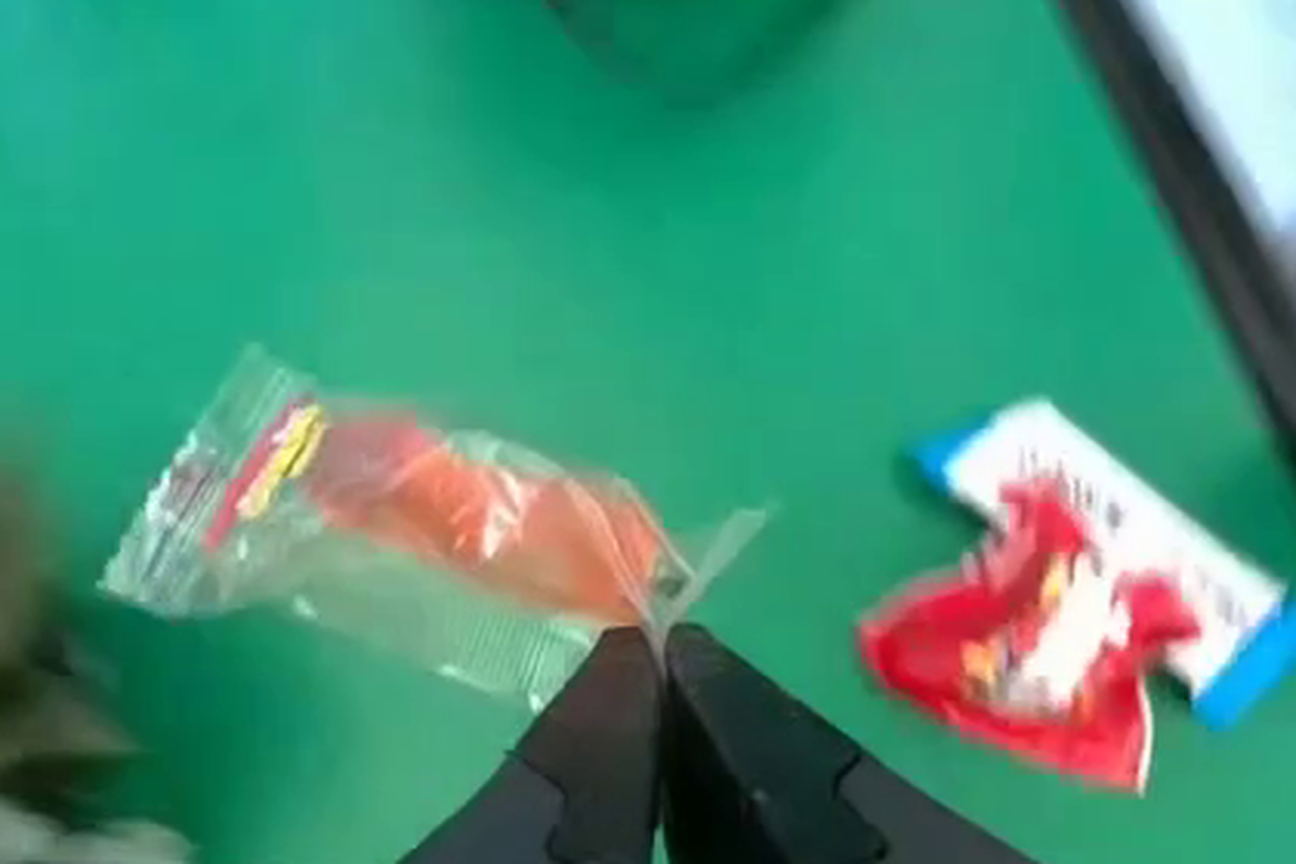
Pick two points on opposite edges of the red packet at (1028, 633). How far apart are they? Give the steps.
Physical span ≈ 5.5 cm
Edge pixels: (956, 571), (1150, 739)
Span in the image = √((1150 − 956)² + (739 − 571)²) = 257 px
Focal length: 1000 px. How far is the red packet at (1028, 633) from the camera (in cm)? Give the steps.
Distance from the camera = focal length × physical span ÷ span in the image = 1000 × 5.5 ÷ 257 = 21.4 cm
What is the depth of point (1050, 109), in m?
0.284
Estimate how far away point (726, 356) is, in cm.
27.0
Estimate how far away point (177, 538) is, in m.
0.272
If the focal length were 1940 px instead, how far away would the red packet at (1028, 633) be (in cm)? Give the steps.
Distance from the camera = focal length × physical span ÷ span in the image = 1940 × 5.5 ÷ 257 = 41.5 cm
